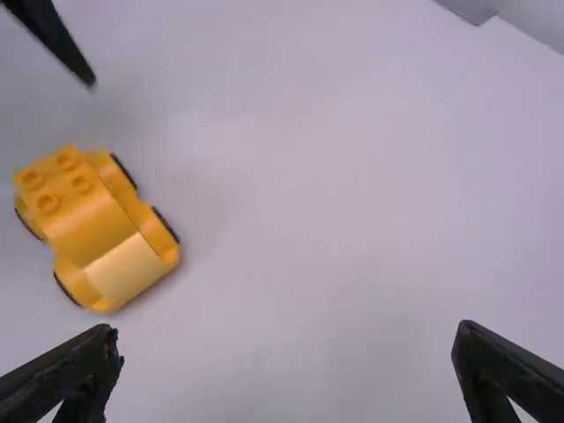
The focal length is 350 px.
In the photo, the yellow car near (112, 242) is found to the left of the gripper.
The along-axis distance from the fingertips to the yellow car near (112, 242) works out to 7.6 centimetres.
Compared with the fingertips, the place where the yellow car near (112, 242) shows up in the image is higher.
